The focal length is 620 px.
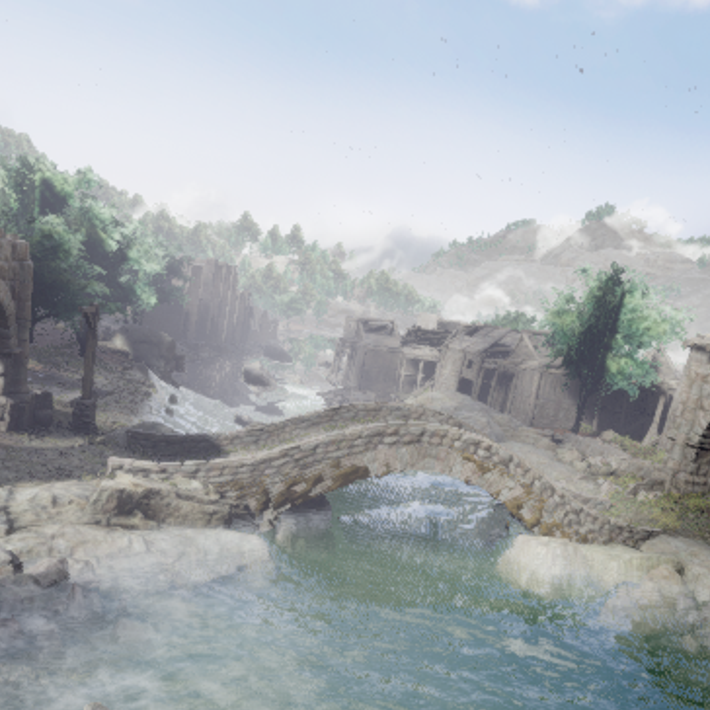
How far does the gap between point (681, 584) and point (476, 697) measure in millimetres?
10057

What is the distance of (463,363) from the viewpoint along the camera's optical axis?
2654 inches

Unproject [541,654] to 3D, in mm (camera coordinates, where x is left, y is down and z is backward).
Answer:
(-5124, 8276, -15663)

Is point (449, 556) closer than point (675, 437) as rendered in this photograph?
Yes

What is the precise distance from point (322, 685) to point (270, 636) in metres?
2.13

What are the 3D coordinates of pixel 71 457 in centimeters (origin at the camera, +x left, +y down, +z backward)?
(887, 346, -2085)

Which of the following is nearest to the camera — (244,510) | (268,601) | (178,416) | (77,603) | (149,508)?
(77,603)

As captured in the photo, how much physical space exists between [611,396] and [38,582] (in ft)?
164

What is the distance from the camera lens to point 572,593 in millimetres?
19575

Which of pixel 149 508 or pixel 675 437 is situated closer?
pixel 149 508

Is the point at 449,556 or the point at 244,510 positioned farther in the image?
the point at 449,556

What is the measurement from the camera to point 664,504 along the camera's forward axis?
86.6 feet

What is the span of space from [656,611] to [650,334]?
99.3 ft

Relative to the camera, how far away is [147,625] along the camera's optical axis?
1360cm

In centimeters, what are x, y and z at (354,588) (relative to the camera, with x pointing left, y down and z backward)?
(0, 728, -1858)

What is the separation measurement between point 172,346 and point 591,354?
3661 centimetres

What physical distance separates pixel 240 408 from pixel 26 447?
29.8 meters

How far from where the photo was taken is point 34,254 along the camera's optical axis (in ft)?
115

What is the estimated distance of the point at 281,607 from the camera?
16406 millimetres

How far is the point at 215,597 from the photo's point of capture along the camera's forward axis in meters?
15.8

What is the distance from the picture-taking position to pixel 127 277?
206ft

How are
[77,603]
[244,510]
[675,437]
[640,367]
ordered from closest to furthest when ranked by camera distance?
[77,603] < [244,510] < [675,437] < [640,367]

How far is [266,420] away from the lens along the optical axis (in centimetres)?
4795
